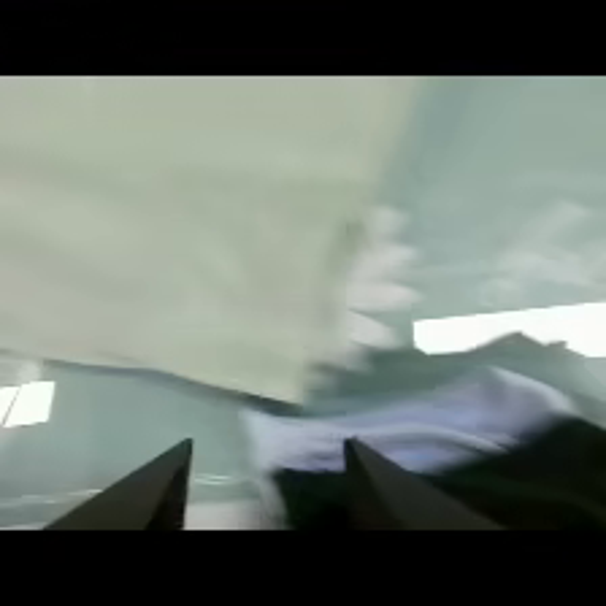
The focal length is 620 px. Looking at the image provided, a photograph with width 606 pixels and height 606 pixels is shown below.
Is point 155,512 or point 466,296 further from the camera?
point 466,296

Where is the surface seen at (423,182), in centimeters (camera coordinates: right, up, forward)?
(6.8, 6.5, 26.2)

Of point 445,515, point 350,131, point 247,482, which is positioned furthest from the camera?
point 247,482

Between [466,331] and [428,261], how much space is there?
0.143 ft

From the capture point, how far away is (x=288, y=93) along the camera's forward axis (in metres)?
0.248

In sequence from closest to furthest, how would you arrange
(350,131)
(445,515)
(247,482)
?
(445,515) → (350,131) → (247,482)

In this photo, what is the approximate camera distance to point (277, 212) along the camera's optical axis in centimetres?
27.3

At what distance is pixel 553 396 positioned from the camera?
0.315 meters

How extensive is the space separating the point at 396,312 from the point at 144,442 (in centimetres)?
15.6

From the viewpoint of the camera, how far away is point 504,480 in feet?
1.096

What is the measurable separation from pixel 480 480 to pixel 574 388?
0.069 metres

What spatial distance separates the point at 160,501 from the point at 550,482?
0.253 m

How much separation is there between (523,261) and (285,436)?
150mm

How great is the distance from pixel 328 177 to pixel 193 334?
0.101m

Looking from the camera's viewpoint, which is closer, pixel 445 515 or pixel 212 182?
pixel 445 515

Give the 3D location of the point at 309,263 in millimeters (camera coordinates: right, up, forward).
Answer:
(22, 34, 285)

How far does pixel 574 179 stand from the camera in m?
0.257

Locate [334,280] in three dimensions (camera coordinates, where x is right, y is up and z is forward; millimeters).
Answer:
(33, 27, 288)

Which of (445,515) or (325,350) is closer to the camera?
(445,515)

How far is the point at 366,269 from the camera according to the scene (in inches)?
11.18

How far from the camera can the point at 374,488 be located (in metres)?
0.162

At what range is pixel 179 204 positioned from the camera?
0.274 meters

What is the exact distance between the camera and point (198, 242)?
283 millimetres
